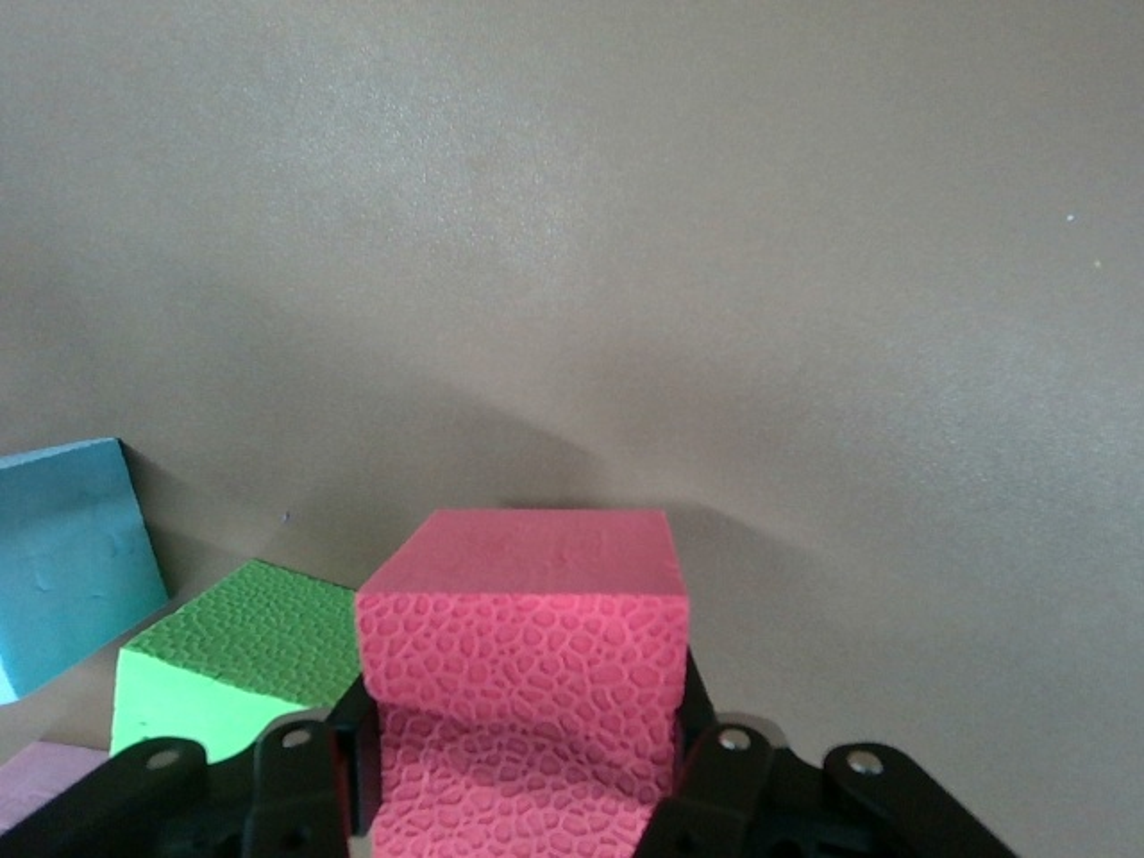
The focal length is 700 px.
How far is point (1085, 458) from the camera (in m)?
0.194
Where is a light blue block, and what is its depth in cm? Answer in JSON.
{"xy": [63, 556], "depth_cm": 20.0}
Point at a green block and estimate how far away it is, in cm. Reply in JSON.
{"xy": [235, 658], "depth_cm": 18.3}
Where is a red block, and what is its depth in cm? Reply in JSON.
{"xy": [524, 664], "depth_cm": 12.7}
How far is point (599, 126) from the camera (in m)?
0.189
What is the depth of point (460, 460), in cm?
21.4
